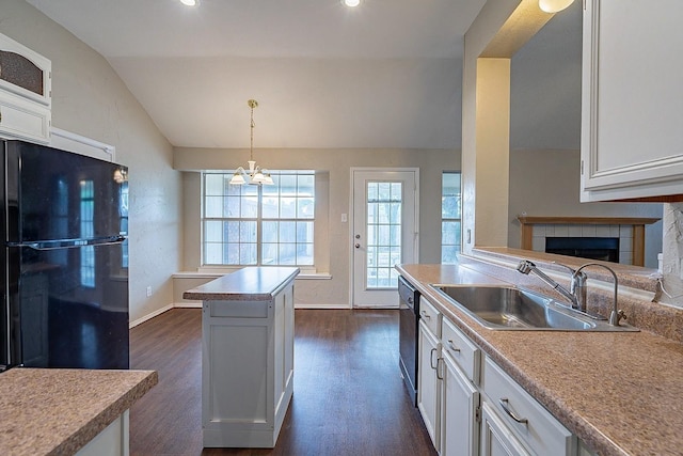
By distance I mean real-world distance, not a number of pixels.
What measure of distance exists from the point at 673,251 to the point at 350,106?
11.1 feet

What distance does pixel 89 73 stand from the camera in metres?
3.15

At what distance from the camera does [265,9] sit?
2.61m

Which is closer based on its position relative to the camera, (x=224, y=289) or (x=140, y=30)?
(x=224, y=289)

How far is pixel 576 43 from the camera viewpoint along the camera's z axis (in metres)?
2.90

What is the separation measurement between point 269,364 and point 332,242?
2934 mm

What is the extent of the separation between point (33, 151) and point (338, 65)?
2.61 m

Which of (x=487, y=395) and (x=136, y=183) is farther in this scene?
(x=136, y=183)

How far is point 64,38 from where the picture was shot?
2869 mm

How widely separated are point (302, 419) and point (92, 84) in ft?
11.4

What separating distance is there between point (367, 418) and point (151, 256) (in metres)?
3.34

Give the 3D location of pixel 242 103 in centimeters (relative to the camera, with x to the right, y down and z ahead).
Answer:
(-113, -144, 389)

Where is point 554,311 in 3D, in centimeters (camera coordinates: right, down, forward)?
(88, 35, 141)

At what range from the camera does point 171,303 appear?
4.67 m

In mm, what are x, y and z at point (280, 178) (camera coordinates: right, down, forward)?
(-919, -736, 5066)

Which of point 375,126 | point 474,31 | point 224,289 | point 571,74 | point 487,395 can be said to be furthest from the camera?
point 375,126

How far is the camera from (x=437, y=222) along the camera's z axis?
460 cm

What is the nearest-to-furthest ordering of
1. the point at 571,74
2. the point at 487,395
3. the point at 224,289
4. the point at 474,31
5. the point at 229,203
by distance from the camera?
the point at 487,395 → the point at 224,289 → the point at 474,31 → the point at 571,74 → the point at 229,203

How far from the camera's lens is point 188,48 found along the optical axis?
3131 mm

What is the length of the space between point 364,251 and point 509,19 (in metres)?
3.11

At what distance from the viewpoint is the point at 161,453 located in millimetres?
1776

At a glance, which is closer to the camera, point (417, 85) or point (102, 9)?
point (102, 9)

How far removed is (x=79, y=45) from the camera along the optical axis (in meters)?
3.03
